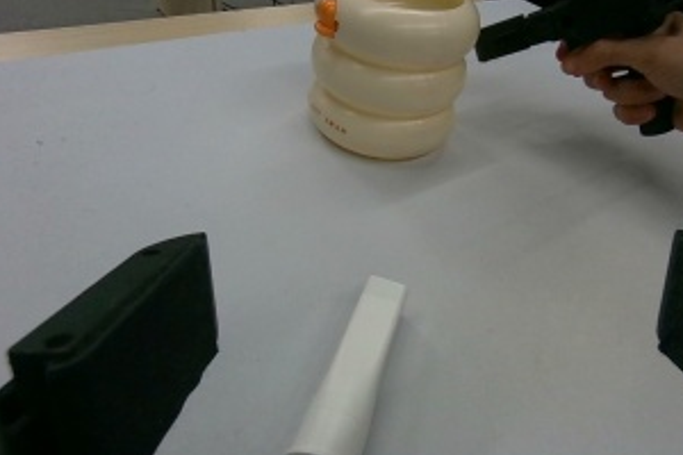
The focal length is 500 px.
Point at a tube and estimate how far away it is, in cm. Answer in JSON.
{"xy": [356, 381], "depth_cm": 19.2}
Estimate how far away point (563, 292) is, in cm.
27.5
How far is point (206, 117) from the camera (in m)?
0.346
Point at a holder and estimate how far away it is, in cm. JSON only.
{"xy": [392, 55], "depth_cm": 28.0}
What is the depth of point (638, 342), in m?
0.256
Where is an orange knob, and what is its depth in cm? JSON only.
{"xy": [326, 17], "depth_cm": 28.2}
